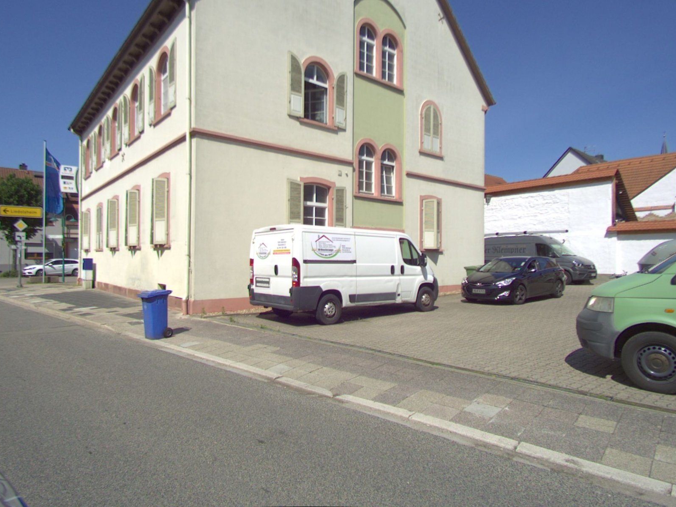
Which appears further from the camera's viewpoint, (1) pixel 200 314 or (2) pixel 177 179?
(2) pixel 177 179

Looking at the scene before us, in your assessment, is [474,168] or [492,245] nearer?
[474,168]

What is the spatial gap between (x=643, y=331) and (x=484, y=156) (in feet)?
50.4

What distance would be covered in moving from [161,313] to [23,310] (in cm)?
841

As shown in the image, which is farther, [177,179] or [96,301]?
[96,301]

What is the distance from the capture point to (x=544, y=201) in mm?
24461

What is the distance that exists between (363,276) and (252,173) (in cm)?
418

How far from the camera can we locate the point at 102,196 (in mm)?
17989

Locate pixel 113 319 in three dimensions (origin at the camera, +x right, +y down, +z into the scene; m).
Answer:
(-5.55, 1.59, 10.13)

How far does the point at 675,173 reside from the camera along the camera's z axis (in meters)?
32.7

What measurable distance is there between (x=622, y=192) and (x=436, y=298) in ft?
55.1

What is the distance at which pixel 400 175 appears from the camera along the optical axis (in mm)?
15609

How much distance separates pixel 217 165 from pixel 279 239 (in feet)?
9.74

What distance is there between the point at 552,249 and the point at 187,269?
18.4 metres

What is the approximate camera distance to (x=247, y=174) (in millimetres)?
11285

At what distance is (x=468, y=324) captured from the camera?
9.50 metres

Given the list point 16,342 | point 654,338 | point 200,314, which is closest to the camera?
point 654,338

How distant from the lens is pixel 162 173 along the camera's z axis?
1200cm

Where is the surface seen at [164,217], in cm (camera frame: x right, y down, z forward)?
(-494, -99, 1169)

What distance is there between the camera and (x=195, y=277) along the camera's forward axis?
10.3m

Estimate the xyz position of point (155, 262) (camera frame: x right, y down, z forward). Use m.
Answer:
(-5.52, 0.25, 12.44)

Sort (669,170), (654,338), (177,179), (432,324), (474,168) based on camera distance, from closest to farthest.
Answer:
(654,338) < (432,324) < (177,179) < (474,168) < (669,170)

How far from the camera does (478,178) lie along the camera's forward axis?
1897cm
